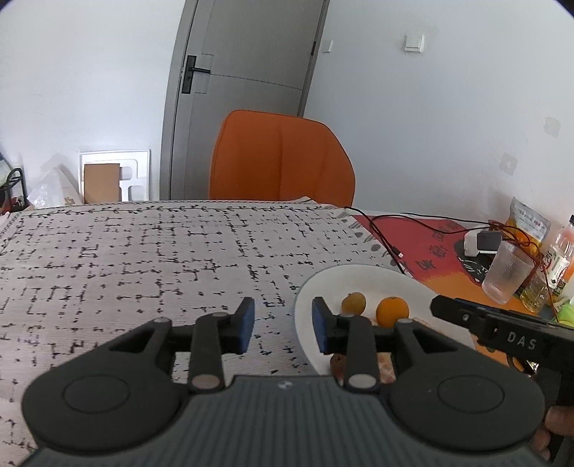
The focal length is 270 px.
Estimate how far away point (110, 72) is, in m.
1.03
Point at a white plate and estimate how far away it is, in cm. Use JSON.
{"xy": [332, 284], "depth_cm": 28.7}
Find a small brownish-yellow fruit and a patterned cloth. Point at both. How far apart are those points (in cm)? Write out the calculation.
Small brownish-yellow fruit: at (353, 304), depth ≈ 26.6 cm
Patterned cloth: at (84, 274), depth ≈ 24.2 cm
Difference across the image ≈ 30.4 cm
Depth difference = 26.6 − 24.2 = 2.4 cm
Total distance = √(difference across the image² + depth difference²) = √(30.4² + 2.4²) = 30.5 cm
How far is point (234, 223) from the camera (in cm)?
40.9
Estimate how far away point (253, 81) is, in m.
1.41
